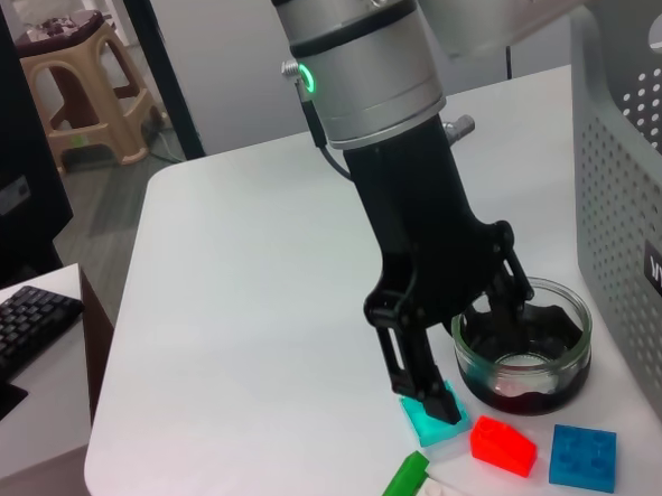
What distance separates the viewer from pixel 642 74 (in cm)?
42.7

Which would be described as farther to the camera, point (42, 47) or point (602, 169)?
point (42, 47)

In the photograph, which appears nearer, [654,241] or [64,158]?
[654,241]

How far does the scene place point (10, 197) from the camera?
792 mm

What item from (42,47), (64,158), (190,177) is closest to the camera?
(190,177)

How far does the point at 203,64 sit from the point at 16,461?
47.5 centimetres

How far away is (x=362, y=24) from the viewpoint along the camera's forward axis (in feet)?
0.893

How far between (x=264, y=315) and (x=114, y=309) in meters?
1.319

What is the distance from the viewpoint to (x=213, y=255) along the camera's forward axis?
0.586 metres

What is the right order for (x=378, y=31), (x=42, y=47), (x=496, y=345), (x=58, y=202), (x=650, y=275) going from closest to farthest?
(x=378, y=31), (x=650, y=275), (x=496, y=345), (x=58, y=202), (x=42, y=47)

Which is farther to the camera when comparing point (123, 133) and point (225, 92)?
point (123, 133)

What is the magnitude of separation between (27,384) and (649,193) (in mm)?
739

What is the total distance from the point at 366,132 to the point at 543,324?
196 mm

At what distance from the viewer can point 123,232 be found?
2.020 meters

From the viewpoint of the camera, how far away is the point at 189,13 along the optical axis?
0.743 metres

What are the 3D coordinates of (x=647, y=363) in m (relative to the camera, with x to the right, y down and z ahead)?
(0.166, 0.061, 0.358)

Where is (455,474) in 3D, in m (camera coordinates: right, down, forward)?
(0.068, 0.123, 0.371)

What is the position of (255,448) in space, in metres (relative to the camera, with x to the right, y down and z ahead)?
(-0.046, 0.122, 0.415)

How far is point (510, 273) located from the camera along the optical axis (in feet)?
1.205

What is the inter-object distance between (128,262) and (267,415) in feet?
5.077

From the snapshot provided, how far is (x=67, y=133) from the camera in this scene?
7.593 feet

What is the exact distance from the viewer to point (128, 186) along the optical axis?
2.235 meters

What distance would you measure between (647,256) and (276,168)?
427 millimetres
